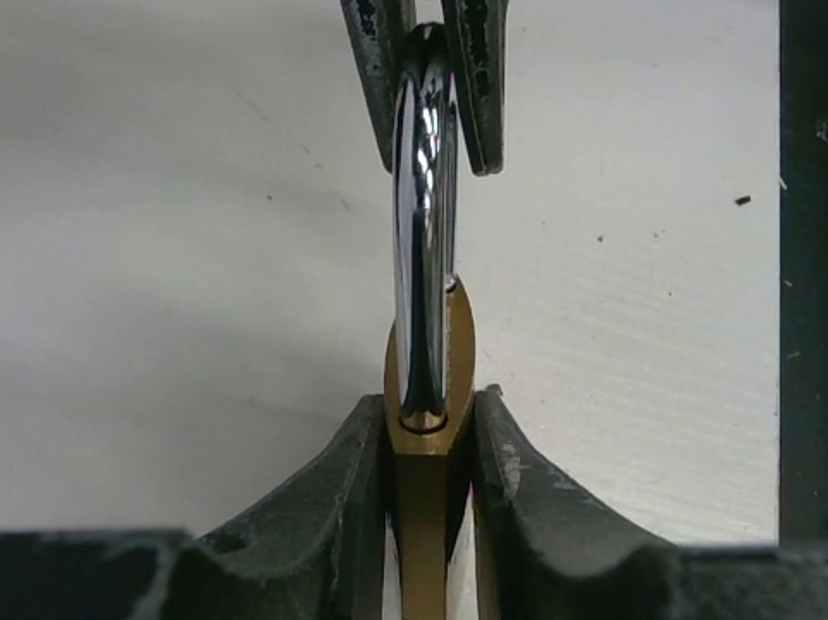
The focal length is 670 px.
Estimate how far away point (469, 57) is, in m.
0.10
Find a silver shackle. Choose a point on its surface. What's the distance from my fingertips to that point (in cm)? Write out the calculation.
Where the fingertips would meet: at (429, 406), depth ≈ 14.9 cm
Silver shackle: at (424, 147), depth ≈ 9.8 cm
Forward = object depth − fingertip depth = 9.8 − 14.9 = -5.1 cm
Right of the fingertips ≈ 0.0 cm
Down from the fingertips ≈ -4.4 cm
Total distance = √(forward² + right² + down²) = √((-5.1)² + 0.0² + (-4.4)²) = 6.7 cm
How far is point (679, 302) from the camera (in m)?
0.22
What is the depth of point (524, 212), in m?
0.23
